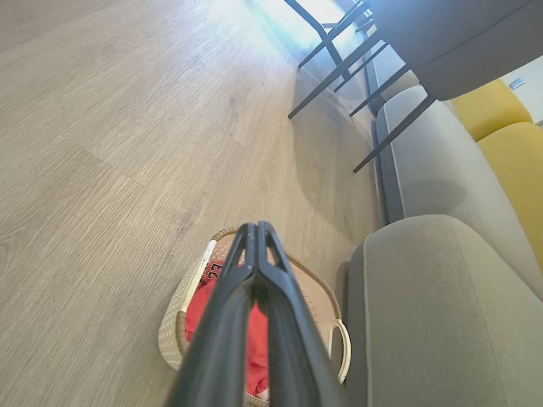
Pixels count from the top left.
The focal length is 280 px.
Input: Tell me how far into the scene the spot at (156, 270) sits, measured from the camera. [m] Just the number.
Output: 0.502
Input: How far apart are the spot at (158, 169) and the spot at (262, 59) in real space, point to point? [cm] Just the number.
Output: 81.9
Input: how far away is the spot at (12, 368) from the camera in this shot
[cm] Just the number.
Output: 32.4
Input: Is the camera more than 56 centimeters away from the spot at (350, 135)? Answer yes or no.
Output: yes
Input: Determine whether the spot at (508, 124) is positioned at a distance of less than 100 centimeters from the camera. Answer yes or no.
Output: no
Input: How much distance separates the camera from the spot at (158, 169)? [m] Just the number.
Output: 0.609
